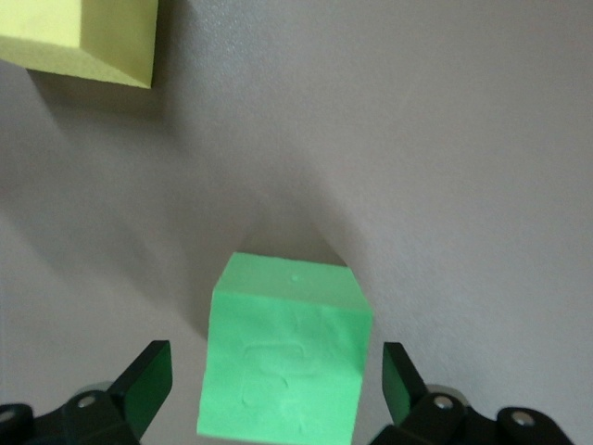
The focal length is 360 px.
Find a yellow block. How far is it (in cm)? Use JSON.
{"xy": [91, 39], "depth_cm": 12.1}
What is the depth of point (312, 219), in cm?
18.6
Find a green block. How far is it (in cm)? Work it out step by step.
Position in the image: (291, 322)
Endpoints: (208, 342), (364, 363)
Span in the image = √((364 − 208)² + (363 − 342)²) = 157 px
Physical span ≈ 5.9 cm
Depth = focal length × physical span / span in the image = 360 × 5.9 / 157 = 13.5 cm
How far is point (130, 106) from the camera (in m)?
0.174
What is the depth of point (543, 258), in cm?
19.4
